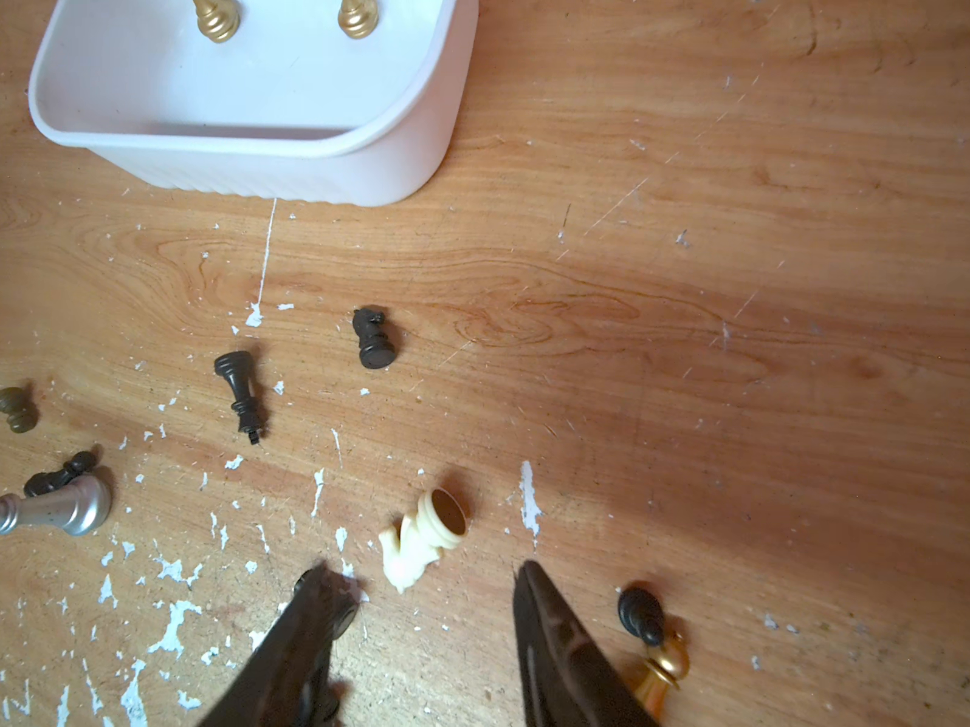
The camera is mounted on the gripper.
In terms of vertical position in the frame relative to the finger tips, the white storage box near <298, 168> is further up.
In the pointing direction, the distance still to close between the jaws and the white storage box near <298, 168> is 13.8 cm.
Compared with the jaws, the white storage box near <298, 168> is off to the left.
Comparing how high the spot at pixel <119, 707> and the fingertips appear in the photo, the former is lower.
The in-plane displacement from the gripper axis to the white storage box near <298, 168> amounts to 6.0 cm to the left and 7.5 cm up.
